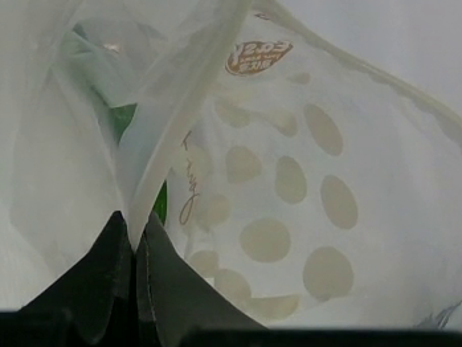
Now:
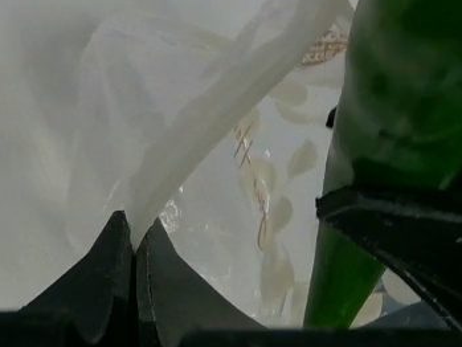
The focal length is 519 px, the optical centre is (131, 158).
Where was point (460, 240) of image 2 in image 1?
moved
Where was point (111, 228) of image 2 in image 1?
on the gripper
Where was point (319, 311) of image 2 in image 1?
moved
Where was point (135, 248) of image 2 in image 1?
on the gripper
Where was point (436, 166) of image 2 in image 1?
moved
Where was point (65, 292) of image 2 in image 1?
on the gripper
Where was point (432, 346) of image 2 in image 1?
on the gripper
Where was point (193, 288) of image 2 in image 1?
on the gripper
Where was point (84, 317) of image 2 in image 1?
on the gripper
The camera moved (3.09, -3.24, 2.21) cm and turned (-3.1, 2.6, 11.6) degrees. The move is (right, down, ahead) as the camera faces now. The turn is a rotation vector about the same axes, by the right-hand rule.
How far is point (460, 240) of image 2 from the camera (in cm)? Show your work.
Same point in image 1: it moved, so can't triangulate
Estimated depth ≈ 11.0 cm
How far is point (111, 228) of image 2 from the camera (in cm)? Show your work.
Same point in image 1: it moves with the camera, so can't triangulate
Estimated depth ≈ 12.8 cm
